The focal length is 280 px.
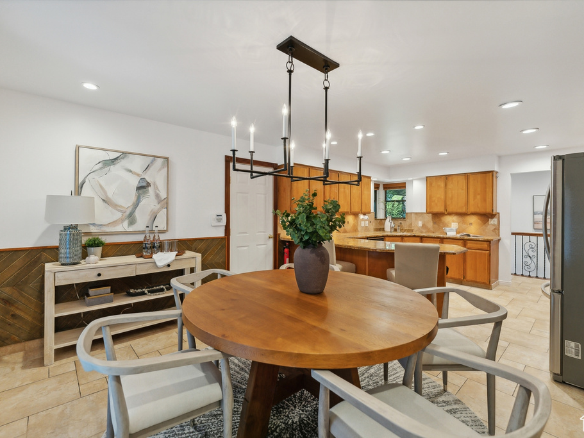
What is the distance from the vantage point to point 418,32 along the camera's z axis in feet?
5.74

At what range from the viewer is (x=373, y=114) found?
3.18 meters

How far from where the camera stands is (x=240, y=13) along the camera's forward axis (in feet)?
5.15

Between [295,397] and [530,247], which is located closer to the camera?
[295,397]

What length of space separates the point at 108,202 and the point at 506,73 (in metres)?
3.85

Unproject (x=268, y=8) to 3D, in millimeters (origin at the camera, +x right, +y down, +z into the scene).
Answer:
(-129, -1143, 1530)

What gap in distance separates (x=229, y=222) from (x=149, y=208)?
1.14 m

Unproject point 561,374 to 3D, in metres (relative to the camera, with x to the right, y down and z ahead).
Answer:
(2.07, 1.19, 2.26)

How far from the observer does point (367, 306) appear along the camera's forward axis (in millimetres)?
1468

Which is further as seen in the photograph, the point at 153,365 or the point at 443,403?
the point at 443,403

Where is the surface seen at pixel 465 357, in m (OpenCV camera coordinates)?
(0.64, 0.52, 1.09)

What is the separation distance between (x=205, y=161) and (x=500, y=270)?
5683mm

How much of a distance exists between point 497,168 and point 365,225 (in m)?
2.70

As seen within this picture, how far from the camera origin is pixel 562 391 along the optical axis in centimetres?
217

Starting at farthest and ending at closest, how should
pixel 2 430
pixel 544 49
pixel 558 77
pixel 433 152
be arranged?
1. pixel 433 152
2. pixel 558 77
3. pixel 544 49
4. pixel 2 430

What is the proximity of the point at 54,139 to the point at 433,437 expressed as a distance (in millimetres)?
3614

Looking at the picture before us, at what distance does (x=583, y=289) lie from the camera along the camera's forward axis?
85.8 inches

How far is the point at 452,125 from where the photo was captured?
3618mm

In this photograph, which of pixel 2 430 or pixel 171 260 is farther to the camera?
pixel 171 260

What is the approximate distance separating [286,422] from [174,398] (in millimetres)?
898

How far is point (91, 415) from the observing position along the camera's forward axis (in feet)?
5.77

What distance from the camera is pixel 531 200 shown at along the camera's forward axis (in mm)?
7104

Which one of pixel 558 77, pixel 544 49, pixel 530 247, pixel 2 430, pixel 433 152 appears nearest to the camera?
pixel 2 430
